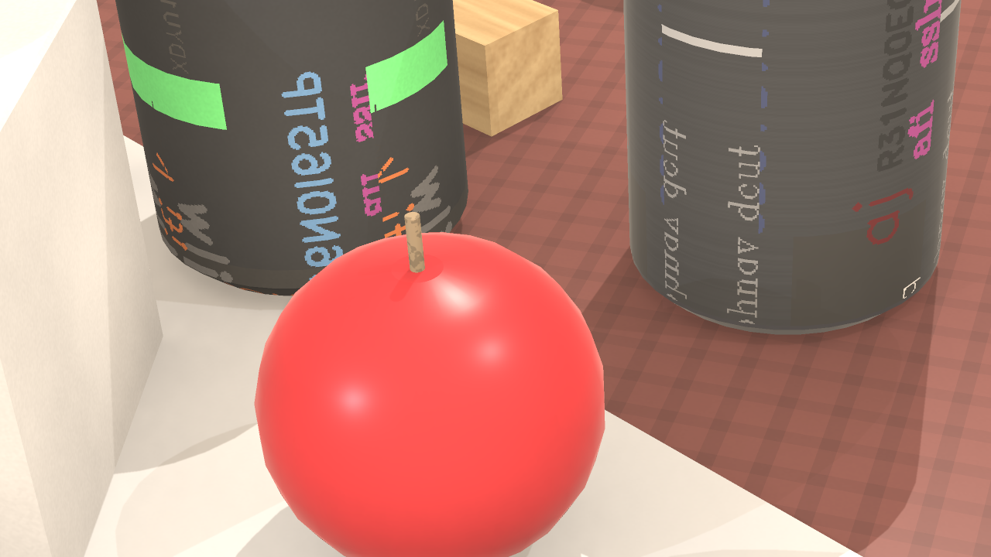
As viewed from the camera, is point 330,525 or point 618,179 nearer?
point 330,525

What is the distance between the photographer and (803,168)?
1.156 ft

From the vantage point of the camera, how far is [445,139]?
39.6 cm

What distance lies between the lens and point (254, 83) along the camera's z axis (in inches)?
14.37

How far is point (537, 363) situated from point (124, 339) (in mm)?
101

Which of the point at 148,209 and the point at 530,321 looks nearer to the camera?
the point at 530,321

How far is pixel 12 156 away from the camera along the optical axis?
0.984ft

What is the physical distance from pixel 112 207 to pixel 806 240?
0.440ft

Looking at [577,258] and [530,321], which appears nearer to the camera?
[530,321]

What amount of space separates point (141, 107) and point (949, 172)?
0.184m

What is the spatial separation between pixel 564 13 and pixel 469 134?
2.75 inches

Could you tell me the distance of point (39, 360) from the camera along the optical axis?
0.312m

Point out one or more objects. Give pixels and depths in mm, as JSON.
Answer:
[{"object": "block", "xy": [506, 61], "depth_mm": 449}]

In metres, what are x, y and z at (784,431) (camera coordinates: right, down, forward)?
(0.055, 0.029, 0.353)

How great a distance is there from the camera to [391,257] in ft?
1.013

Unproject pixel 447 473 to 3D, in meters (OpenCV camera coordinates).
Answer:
(-0.008, 0.031, 0.292)

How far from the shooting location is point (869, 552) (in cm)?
32.4

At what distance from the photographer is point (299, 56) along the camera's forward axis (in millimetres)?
362
